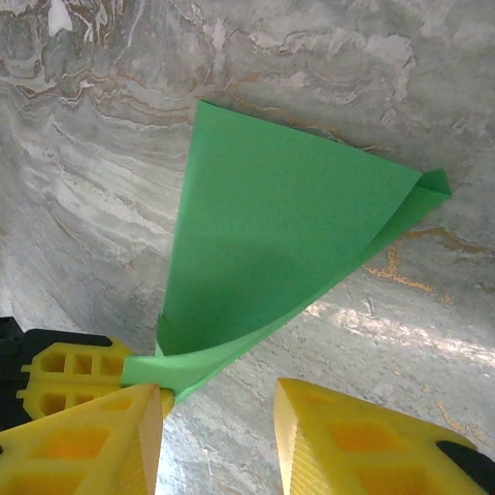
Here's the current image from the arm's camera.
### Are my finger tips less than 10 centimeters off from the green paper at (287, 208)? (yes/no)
Yes.

